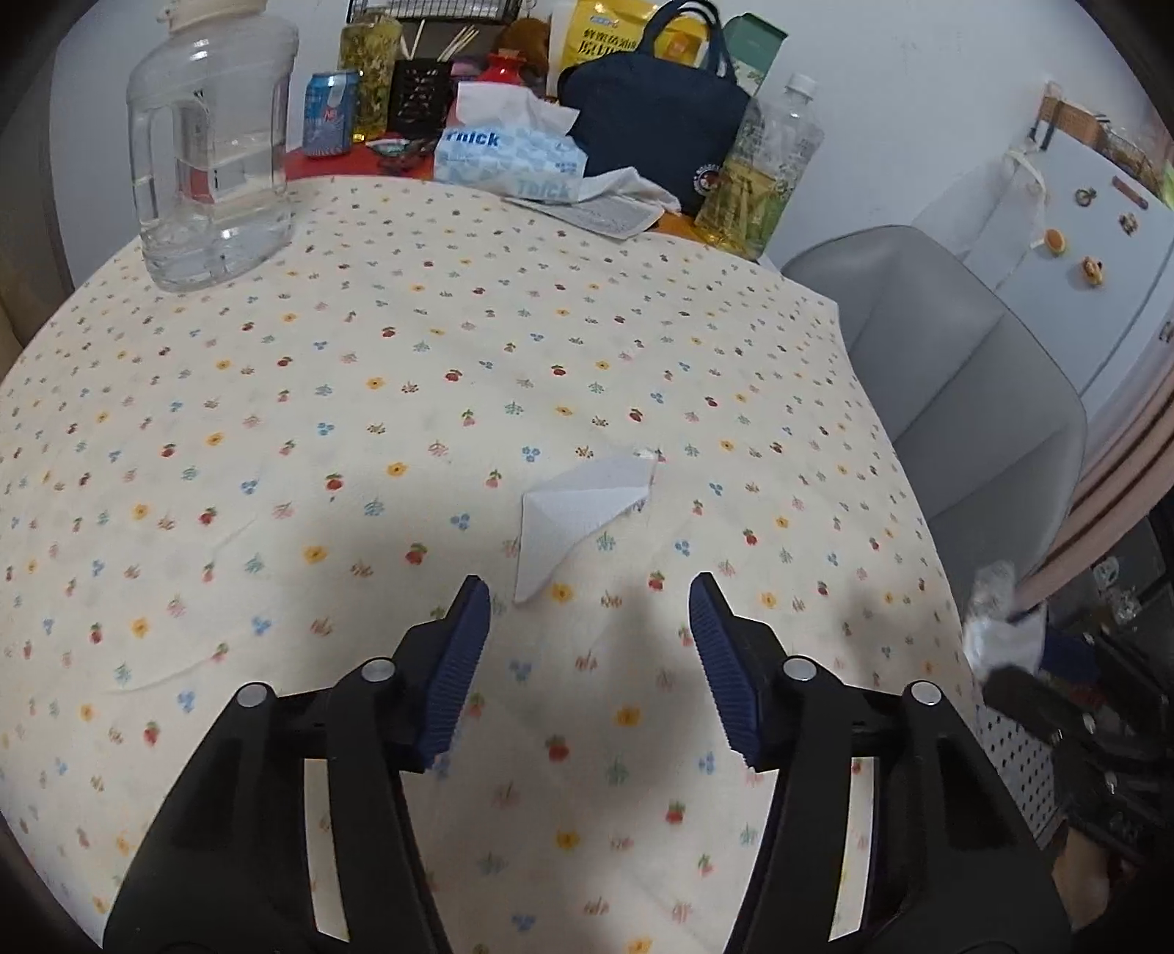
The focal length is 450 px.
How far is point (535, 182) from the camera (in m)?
0.343
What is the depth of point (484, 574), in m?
0.149
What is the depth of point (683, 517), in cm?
18.9
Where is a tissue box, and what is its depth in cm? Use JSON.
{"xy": [511, 158], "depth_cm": 32.4}
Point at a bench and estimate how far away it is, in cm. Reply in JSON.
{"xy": [294, 441], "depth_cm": 15.6}
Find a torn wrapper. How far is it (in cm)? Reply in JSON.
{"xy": [580, 514], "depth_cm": 17.1}
